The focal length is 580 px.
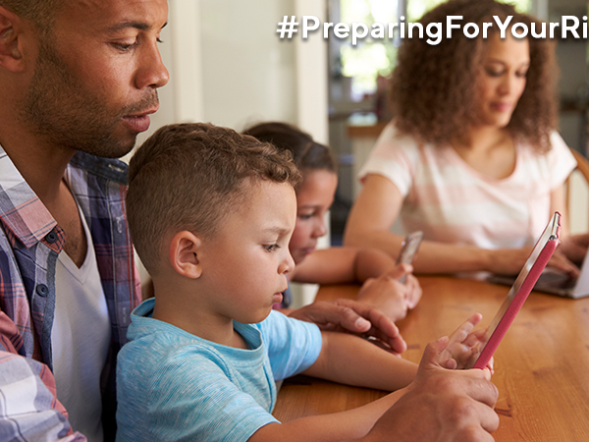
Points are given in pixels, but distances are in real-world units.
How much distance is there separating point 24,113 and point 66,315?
274mm

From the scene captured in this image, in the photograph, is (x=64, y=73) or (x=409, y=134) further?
(x=409, y=134)

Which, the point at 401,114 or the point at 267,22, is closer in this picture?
the point at 401,114

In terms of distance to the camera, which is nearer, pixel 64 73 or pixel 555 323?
pixel 64 73

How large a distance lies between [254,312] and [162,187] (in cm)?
18

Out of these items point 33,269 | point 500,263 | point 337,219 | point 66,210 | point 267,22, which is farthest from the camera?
point 337,219

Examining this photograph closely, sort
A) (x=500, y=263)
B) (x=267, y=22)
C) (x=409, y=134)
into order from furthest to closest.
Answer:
(x=267, y=22) > (x=409, y=134) > (x=500, y=263)

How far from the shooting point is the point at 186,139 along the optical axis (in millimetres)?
673

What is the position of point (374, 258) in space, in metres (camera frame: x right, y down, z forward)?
(0.18, 0.09, 1.32)

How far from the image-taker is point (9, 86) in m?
0.70

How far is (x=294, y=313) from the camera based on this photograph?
971 millimetres

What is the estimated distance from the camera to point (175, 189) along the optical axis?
0.65 metres

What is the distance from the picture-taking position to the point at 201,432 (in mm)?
536

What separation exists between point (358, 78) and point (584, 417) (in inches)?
212

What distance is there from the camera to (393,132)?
5.79ft

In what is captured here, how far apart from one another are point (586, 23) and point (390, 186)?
3692mm

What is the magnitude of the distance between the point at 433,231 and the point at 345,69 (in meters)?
4.37

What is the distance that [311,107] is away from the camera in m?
2.46

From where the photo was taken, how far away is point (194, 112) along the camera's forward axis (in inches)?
88.1

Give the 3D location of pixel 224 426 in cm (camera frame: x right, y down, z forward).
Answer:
(-6, 19, 53)

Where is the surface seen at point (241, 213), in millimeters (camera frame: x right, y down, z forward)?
(-58, -8, 642)

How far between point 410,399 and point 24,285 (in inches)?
17.8

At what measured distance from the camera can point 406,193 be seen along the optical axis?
173 cm
